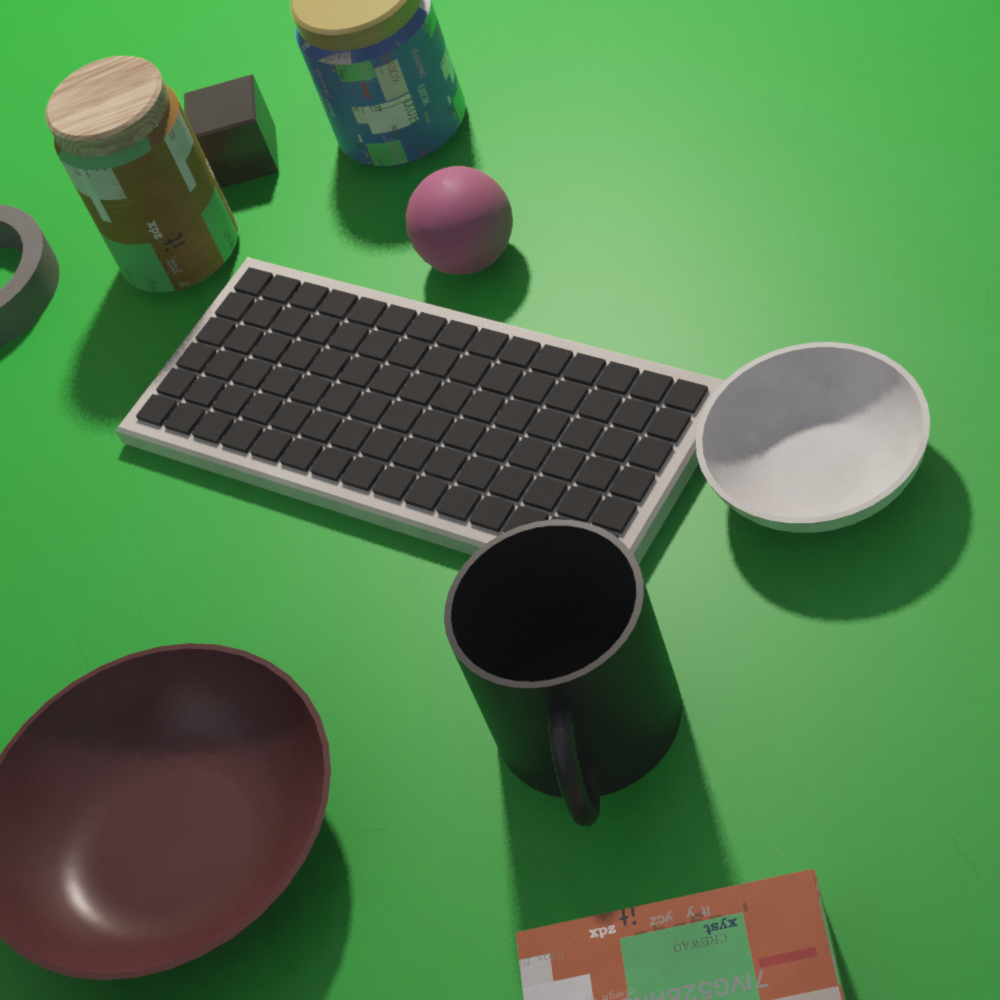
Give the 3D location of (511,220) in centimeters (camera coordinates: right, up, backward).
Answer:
(0.6, 14.7, -112.1)

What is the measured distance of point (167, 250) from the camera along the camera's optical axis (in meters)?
1.159

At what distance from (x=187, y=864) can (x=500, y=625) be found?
0.176 meters

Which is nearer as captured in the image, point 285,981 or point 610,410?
point 285,981

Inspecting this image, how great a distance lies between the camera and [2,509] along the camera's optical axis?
111.8cm

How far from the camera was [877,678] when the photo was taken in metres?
0.925

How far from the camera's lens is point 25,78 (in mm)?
1350

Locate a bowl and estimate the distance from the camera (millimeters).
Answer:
[157, 810], 970 millimeters

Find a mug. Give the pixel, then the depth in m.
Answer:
(556, 629), 0.963 m

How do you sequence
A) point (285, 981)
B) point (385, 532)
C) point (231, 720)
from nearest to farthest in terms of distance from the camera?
1. point (285, 981)
2. point (231, 720)
3. point (385, 532)

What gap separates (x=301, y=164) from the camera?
1.232 metres

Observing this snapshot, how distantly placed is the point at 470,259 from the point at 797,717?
324 millimetres

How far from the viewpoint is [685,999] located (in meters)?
0.818

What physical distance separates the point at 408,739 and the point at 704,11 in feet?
1.631

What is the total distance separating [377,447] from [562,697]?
0.238m

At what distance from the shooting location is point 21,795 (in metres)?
0.969

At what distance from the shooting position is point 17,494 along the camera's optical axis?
3.683 feet

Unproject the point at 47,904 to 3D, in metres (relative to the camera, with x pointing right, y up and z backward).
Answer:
(-0.200, -0.179, -0.941)
